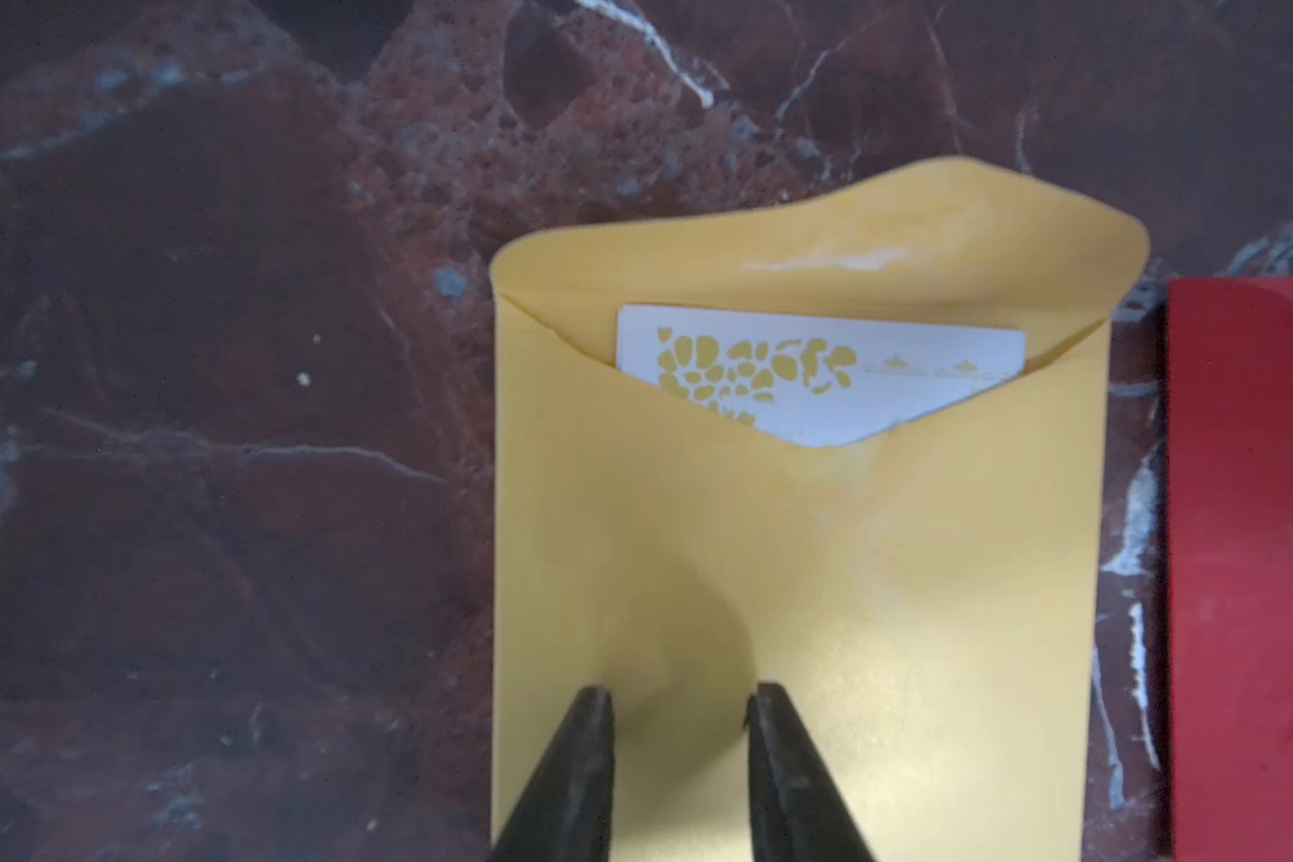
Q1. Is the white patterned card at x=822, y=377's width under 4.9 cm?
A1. Yes

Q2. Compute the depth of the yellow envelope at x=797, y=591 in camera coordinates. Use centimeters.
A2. 10.1 cm

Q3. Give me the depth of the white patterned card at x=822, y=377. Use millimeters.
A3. 99 mm

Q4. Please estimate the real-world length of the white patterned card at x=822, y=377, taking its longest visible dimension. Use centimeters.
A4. 6.3 cm

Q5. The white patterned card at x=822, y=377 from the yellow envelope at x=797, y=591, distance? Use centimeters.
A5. 3.5 cm

